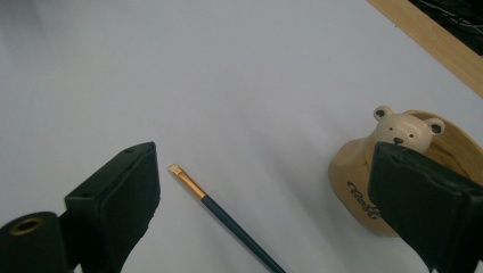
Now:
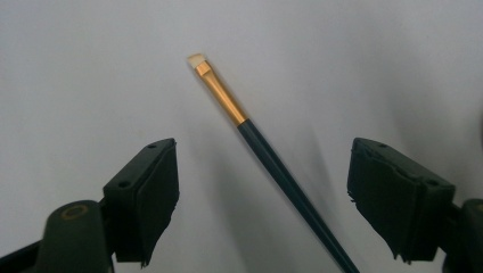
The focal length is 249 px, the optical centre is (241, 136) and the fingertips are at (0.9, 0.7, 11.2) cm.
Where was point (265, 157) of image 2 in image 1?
[220, 215]
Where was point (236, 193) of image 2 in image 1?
[205, 243]
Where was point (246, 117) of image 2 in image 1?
[205, 193]
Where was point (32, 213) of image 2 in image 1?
out of view
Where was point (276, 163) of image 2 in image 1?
[227, 217]
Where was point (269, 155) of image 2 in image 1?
[222, 212]
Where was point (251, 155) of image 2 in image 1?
[211, 217]
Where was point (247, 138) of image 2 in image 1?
[207, 205]
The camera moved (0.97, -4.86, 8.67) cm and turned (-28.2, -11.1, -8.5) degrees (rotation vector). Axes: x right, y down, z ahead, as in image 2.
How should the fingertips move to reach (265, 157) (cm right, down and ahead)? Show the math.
In image 1: (220, 215)
Lens distortion: small
With the camera's turn undone = (220, 215) rotated by (28.2, 11.1, 8.5) degrees = (267, 89)
Parallax in y = 89 − 157 = -68 px
Pixels from centre = 89 − 136 = -47 px
Depth = (focal length × move down − pixels from centre × move ahead) / parallax = (249 × (-4.86) − (-47) × 8.67) / (-68) = (-1210.14 − (-407.49)) / (-68) = -802.65 / (-68) = 11.8 cm
Right of the camera = (x − centre x) × depth / focal length = (265 − 241) × 11.8 / 249 = 1.1 cm
Down from the camera = (y − centre y) × depth / focal length = (157 − 136) × 11.8 / 249 = 1.0 cm
From the fingertips = (right, down, depth) − fingertips = (1.1, 1.0, 11.8) − (0.9, 0.7, 11.2) = (0.2, 0.3, 0.6) cm
Would closing now pinch that exact spot? yes
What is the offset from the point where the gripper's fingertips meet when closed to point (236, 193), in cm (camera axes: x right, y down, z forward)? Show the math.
In image 1: (205, 243)
Lens distortion: small
With the camera's turn undone = (205, 243) rotated by (28.2, 11.1, 8.5) degrees = (250, 112)
Parallax in y = 112 − 193 = -81 px
Pixels from centre = 112 − 136 = -24 px
Depth = (focal length × move down − pixels from centre × move ahead) / parallax = (249 × (-4.86) − (-24) × 8.67) / (-81) = (-1210.14 − (-208.08)) / (-81) = -1002.06 / (-81) = 12.4 cm
Right of the camera = (x − centre x) × depth / focal length = (236 − 241) × 12.4 / 249 = -0.2 cm
Down from the camera = (y − centre y) × depth / focal length = (193 − 136) × 12.4 / 249 = 2.8 cm
From the fingertips = (right, down, depth) − fingertips = (-0.2, 2.8, 12.4) − (0.9, 0.7, 11.2) = (-1.1, 2.1, 1.2) cm
Would closing now pinch that exact spot? no
